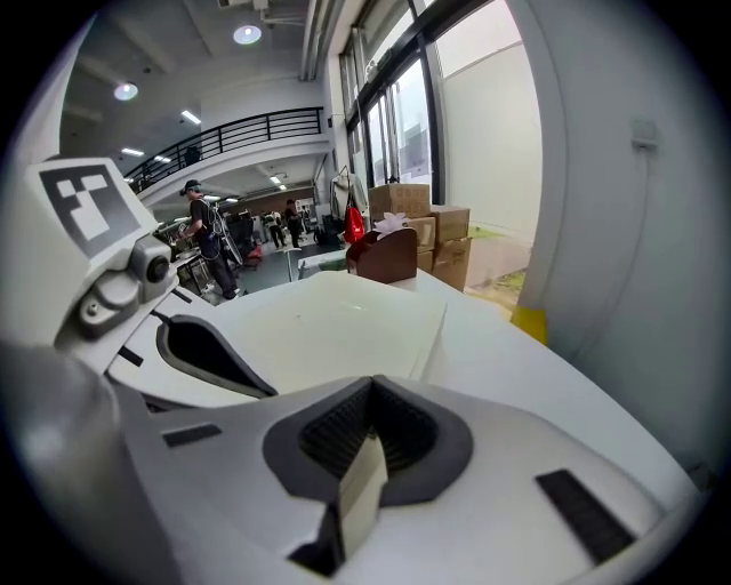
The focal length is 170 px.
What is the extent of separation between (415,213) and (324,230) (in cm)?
360.2

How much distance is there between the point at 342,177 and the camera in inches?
94.93

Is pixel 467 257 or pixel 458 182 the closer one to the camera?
pixel 467 257

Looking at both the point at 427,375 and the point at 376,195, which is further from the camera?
the point at 376,195

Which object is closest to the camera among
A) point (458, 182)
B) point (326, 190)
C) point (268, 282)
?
point (458, 182)

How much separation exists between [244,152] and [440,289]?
206.81 inches

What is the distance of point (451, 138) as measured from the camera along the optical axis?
101.4 cm

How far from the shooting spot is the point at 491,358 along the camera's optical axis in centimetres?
19.9

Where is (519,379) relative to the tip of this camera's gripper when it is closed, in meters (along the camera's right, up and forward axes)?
(0.193, -0.060, 0.056)

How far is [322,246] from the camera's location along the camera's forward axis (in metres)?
4.041

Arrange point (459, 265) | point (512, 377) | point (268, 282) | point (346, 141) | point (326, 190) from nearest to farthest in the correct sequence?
point (512, 377) < point (459, 265) < point (268, 282) < point (346, 141) < point (326, 190)

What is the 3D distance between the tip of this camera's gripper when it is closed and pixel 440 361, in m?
0.146

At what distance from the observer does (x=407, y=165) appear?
62.39 inches

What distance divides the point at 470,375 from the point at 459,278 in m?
0.992

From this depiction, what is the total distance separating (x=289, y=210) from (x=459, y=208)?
14.694ft

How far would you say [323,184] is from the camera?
4.179m

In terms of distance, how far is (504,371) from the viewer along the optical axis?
177mm

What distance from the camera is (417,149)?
136.0 centimetres

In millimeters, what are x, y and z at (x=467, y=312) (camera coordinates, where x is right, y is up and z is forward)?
(176, -41, 289)

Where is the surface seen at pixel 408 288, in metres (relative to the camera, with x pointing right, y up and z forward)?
(0.084, 0.004, 0.382)

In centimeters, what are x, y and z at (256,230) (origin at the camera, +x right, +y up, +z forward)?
(-356.2, 186.5, 463.6)

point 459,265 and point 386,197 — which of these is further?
point 459,265

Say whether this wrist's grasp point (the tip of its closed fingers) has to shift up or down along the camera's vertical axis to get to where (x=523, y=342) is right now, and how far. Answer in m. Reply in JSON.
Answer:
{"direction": "down", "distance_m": 0.028}

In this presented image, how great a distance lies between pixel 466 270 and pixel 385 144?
1838 millimetres

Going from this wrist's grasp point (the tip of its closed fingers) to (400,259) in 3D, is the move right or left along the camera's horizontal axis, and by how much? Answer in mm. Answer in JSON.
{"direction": "right", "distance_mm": 74}

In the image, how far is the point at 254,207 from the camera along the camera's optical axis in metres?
4.524

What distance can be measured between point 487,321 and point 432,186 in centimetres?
147.3
